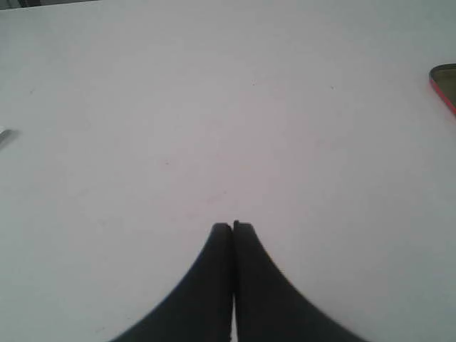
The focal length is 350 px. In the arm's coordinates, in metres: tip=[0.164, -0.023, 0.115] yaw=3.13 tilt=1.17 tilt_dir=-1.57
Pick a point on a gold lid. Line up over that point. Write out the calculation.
Gold lid: at (444, 85)
Where the gripper would land: below the image
Offset right in the image ≈ 0.222 m
Offset up in the image ≈ 0.255 m
Image right, in the arm's axes = (cos(yaw), sin(yaw)) = (cos(3.13), sin(3.13)) = (-1.000, 0.012)
Image up, in the arm's axes = (-sin(yaw), cos(yaw)) = (-0.012, -1.000)
Move = offset right × image right + offset up × image up = 0.222 × (-1.000, 0.012) + 0.255 × (-0.012, -1.000) = (-0.225, -0.252) m
New position = tip + move = (0.164, -0.023) + (-0.225, -0.252) = (-0.061, -0.275) m
Distance to move = √((-0.225)² + (-0.252)²) = 0.338 m
Lined up before the move (within 0.02 m)? 0.338 ≥ 0.02, so no
